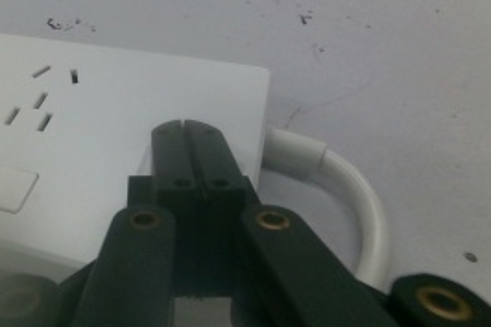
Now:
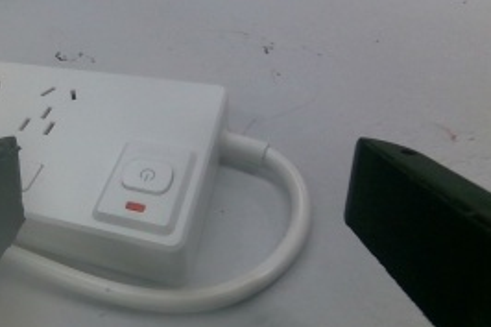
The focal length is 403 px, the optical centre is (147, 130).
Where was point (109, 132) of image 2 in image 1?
[124, 128]
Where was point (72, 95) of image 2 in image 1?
[73, 76]
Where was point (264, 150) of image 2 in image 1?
[323, 153]
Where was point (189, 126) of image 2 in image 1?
[229, 122]
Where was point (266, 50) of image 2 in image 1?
[304, 20]
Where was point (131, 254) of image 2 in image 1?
hidden
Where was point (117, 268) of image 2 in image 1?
hidden
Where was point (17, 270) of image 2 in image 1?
hidden
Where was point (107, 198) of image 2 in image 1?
hidden
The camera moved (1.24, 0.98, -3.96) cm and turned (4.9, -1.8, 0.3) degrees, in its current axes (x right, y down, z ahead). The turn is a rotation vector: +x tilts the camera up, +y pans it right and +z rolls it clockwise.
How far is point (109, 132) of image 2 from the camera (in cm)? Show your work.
In image 1: (124, 128)
Lens distortion: small
Without the rotation = (124, 128) rotated by (-4.9, 1.8, -0.3) degrees = (137, 163)
Shift in y = 163 - 132 = 31 px
Pixels from centre = 163 - 130 = 33 px
Depth = (focal length * move down - pixels from centre * move ahead) / shift = (403 * 0.98 - 33 * (-3.96)) / 31 = (394.94 - (-130.68)) / 31 = 525.62 / 31 = 17.0 cm
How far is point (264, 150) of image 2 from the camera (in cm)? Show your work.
In image 1: (323, 153)
Lens distortion: small
Without the rotation = (323, 153) rotated by (-4.9, 1.8, -0.3) degrees = (340, 187)
Shift in x = 340 - 264 = 76 px
Pixels from centre = 340 - 147 = 193 px
Depth = (focal length * move right - pixels from centre * move ahead) / shift = (403 * 1.24 - 193 * (-3.96)) / 76 = (499.72 - (-764.28)) / 76 = 1264 / 76 = 16.6 cm
